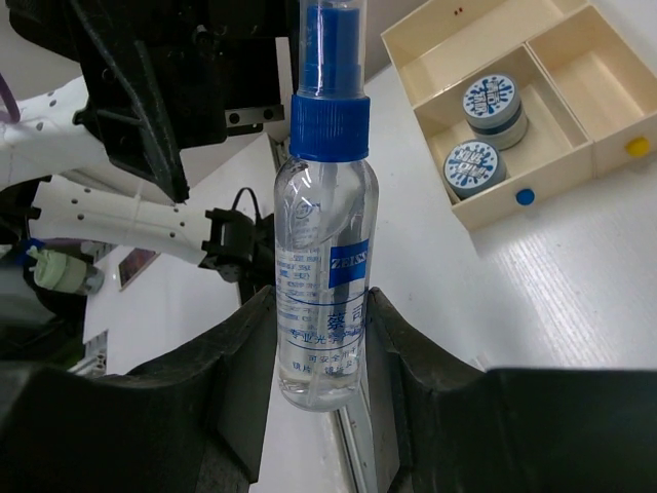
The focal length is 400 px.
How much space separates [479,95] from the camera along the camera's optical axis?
1.550 ft

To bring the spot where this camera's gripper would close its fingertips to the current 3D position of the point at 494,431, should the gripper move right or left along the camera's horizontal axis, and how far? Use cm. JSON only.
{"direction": "right", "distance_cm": 2.0}

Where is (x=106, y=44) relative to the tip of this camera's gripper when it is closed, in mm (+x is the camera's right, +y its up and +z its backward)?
(-83, 95, -3)

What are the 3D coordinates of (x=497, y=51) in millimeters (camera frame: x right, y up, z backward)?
(227, 272, -567)

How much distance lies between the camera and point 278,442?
0.536m

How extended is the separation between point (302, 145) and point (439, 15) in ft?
1.974

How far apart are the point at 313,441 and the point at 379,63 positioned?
613 mm

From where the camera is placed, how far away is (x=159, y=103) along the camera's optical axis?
5.98 inches

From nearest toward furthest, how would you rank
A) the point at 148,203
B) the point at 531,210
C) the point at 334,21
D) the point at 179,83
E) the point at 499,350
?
the point at 334,21 < the point at 179,83 < the point at 499,350 < the point at 531,210 < the point at 148,203

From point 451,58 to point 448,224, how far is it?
27.6cm

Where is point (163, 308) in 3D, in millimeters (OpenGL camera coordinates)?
(-340, -127, -785)

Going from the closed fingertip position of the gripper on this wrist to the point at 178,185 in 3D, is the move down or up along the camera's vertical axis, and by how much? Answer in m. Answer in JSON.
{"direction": "up", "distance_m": 0.040}

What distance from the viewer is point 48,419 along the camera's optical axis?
1.41 inches

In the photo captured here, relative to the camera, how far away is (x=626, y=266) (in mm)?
396

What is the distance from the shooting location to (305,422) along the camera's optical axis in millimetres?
523

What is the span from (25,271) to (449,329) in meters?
3.077

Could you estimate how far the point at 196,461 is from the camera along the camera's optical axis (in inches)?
2.60

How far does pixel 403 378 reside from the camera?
70 millimetres

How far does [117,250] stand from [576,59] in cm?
98.1

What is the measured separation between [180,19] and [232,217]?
0.375 meters

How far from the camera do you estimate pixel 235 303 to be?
0.679 metres

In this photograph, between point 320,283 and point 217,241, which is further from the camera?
point 217,241

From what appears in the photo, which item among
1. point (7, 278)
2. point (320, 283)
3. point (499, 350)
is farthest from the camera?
point (7, 278)

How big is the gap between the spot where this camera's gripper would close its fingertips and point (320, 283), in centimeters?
3.1

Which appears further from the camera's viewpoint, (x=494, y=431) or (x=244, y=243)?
(x=244, y=243)

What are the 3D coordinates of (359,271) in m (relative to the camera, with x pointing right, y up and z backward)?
(0.007, -0.008, -0.122)

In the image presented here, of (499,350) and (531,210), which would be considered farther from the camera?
(531,210)
